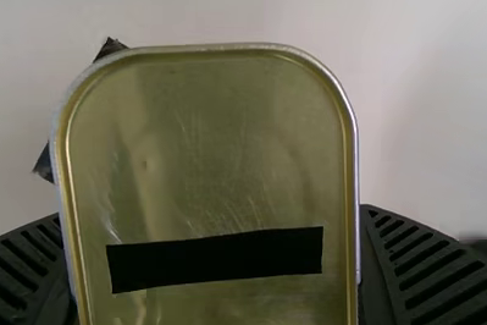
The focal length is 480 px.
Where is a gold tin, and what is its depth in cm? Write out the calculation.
Location: (203, 157)
Edge pixels: (67, 261), (357, 258)
Apparent size = sqrt((357 - 67)^2 + (261 - 258)^2) = 290 px
True size ≈ 5.8 cm
Depth = focal length * true size / apparent size = 480 * 5.8 / 290 = 9.6 cm
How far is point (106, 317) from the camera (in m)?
0.095
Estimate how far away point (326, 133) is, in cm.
9.6
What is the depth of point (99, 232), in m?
0.093
